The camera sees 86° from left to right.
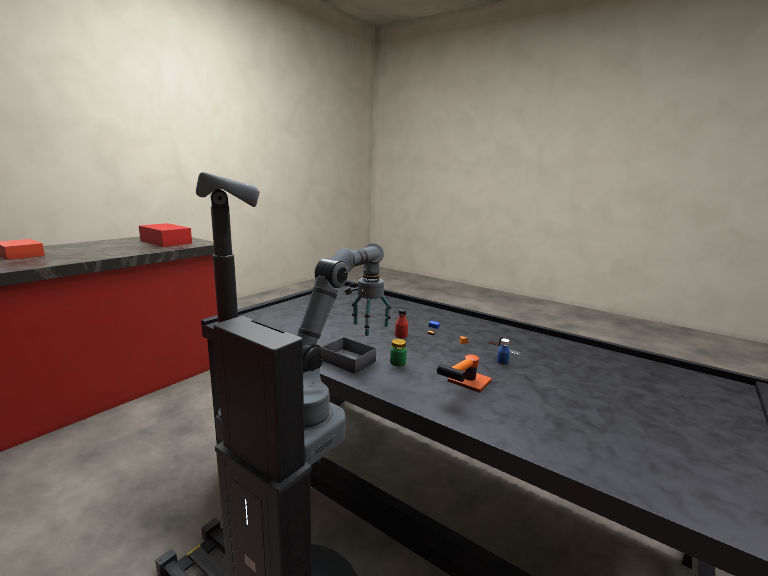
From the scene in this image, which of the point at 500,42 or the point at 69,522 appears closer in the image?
the point at 69,522

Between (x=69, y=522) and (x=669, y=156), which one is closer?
(x=69, y=522)

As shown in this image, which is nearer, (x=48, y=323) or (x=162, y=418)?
(x=48, y=323)

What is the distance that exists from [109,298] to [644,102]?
212.85 inches

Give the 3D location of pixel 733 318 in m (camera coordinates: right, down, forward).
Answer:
(3.775, 0.329, 4.432)

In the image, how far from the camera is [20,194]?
327.6cm

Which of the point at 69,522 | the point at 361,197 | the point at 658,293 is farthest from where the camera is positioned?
the point at 361,197

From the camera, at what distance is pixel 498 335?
6.563 ft

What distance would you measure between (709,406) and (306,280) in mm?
5187

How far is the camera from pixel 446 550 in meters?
1.397

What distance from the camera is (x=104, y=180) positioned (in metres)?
3.728

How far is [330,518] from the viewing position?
1956 millimetres

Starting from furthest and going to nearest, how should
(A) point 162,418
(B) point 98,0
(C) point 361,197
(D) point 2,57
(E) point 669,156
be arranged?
(C) point 361,197
(E) point 669,156
(B) point 98,0
(D) point 2,57
(A) point 162,418

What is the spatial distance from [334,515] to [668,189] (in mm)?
4771

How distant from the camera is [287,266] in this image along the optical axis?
5.709 meters

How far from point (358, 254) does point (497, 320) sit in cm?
105.5

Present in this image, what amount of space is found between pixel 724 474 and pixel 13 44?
4.798 meters

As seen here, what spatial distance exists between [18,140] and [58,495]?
9.092ft

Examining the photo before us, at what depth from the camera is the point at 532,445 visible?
3.912 feet

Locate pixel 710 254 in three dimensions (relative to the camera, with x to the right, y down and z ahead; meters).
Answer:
(3.530, -0.362, 4.436)

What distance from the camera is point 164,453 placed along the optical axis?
2.351 m

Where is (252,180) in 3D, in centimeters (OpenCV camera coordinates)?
(-159.9, -130.8, 499.1)

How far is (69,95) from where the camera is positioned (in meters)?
3.409
